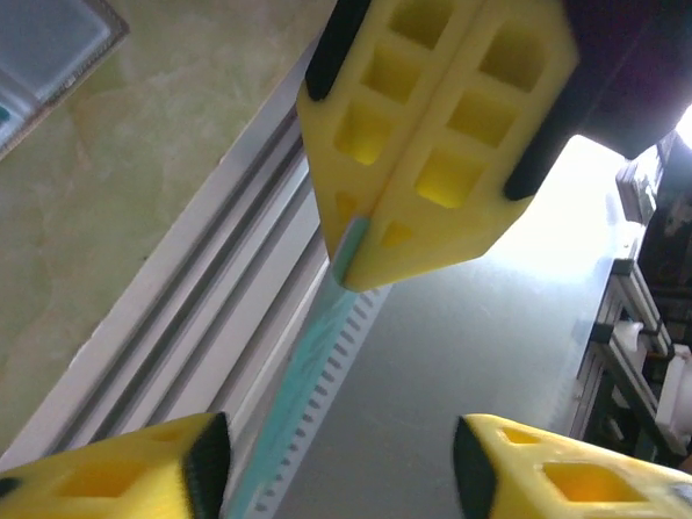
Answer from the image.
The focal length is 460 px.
z offset point (37, 36) from point (322, 200) (centimeters):
11.0
closer one (point (422, 65), point (388, 434)):
point (422, 65)
depth reading for point (259, 391) (centimeters):
29.9
point (422, 65) distance from point (259, 391) (centimeters):
25.8
est. distance point (388, 434) to point (37, 36) (centimeters):
35.7
point (444, 360) observed depth (centimeters):
42.9
point (389, 199) distance to camera (centimeters):
8.8
